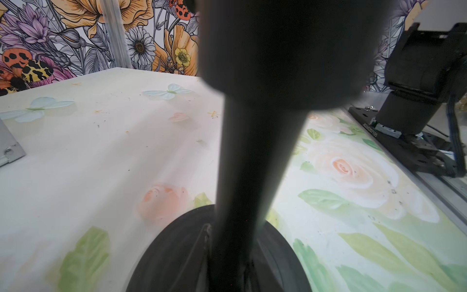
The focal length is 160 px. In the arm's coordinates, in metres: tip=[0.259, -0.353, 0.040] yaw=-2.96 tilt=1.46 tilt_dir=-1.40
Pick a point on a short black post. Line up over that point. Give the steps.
Short black post: pixel (246, 176)
Where the gripper would land: (223, 267)
Error right in the picture: about -0.001 m
Error up in the picture: about -0.023 m, ignoring height (the point only appears above the landing spot because of the viewpoint)
Picture right, in the arm's axes = (cos(yaw), sin(yaw)) = (cos(-2.96), sin(-2.96)) = (-0.984, -0.181)
Picture up, in the arm's axes = (-sin(yaw), cos(yaw)) = (0.181, -0.984)
Move = error right * picture right + error up * picture up = -0.001 * (-0.984, -0.181) + (-0.023) * (0.181, -0.984) = (-0.003, 0.023) m
Goal = tip + move = (0.259, -0.353) + (-0.003, 0.023) = (0.256, -0.330) m
Length of the move = sqrt((-0.003)^2 + 0.023^2) = 0.023 m
Lined up to begin with (within 0.02 m)? 0.023 >= 0.02, so no
